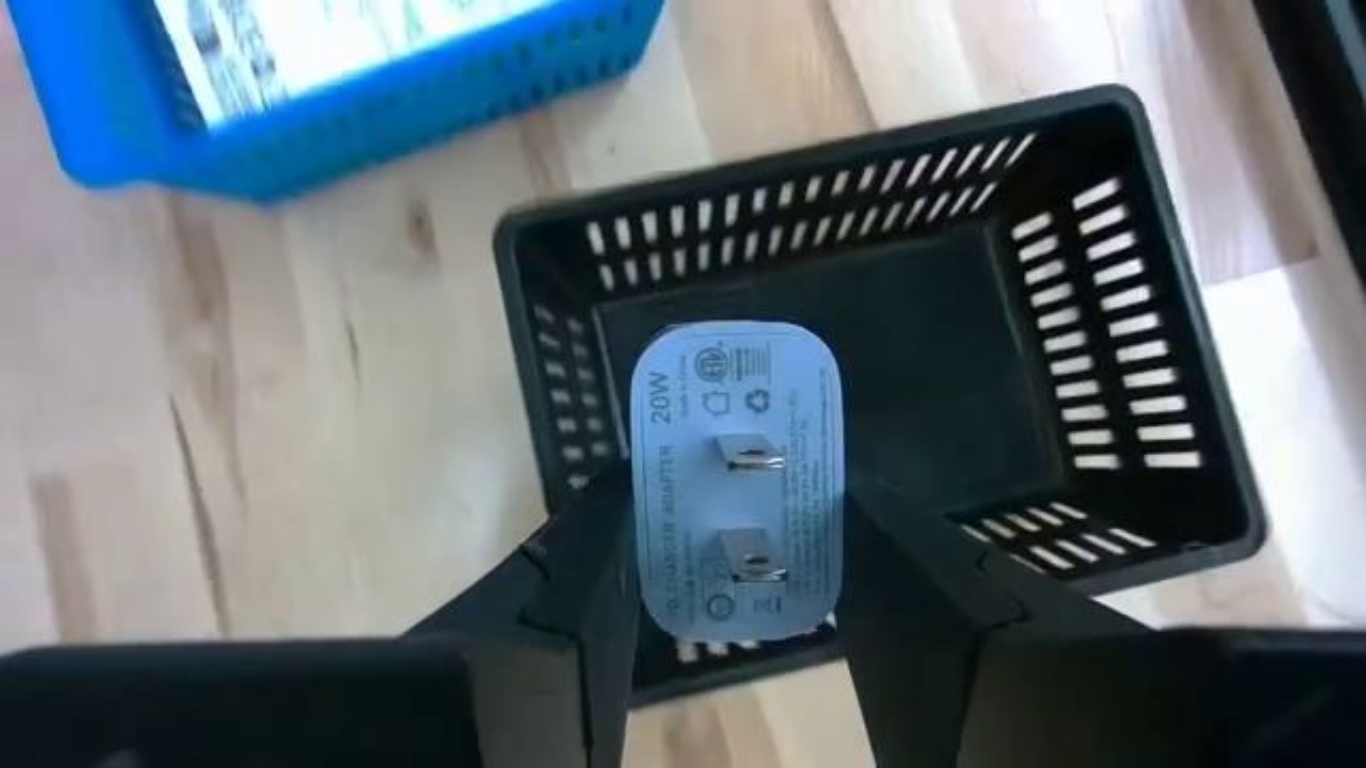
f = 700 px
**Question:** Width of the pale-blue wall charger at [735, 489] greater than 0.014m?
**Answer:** Yes.

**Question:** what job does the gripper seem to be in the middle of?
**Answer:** it seems to be moving a wall charger into or out of a basket.

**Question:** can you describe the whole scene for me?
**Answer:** a two-fingered black gripper holds a white or pale-blue plug-in charger, prongs facing the camera. below it is an empty black plastic basket with slotted sides, sitting on a light wood surface. part of a blue basket with something pale and patterned inside shows at the top left.

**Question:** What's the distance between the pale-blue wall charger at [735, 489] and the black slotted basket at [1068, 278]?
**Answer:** Roughly 0.151m in a straight line.

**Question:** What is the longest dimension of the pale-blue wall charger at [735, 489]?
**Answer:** I'd put the pale-blue wall charger at [735, 489] at 0.043m.

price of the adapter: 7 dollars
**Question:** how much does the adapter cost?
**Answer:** the adapter costs 7 dollars.

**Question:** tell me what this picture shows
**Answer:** a black gripper is holding a pale 20w charger adapter with two prongs over an empty black basket on a wooden surface.

